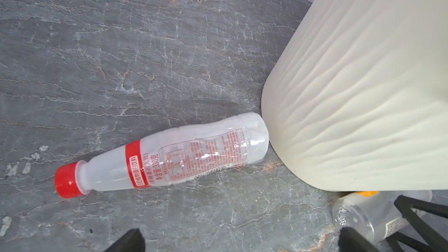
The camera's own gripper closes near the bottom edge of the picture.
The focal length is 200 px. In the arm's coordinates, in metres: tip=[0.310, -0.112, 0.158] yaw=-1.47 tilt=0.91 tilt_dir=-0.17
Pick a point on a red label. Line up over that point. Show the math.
Red label: pixel (134, 164)
Spot straight below the gripper: (193, 229)
Gap right in the image ≈ -0.064 m
Gap up in the image ≈ 0.053 m
Image right, in the arm's axes = (cos(yaw), sin(yaw)) = (cos(-1.47), sin(-1.47)) = (0.101, -0.995)
Image up, in the arm's axes = (-sin(yaw), cos(yaw)) = (0.995, 0.101)
Move = gap right × image right + gap up × image up = -0.064 × (0.101, -0.995) + 0.053 × (0.995, 0.101) = (0.046, 0.069) m
Target = tip + move = (0.310, -0.112) + (0.046, 0.069) = (0.356, -0.043) m
Length of the move = √(0.046² + 0.069²) = 0.083 m
Lined up to begin with (within 0.02 m)? 0.083 ≥ 0.02, so no
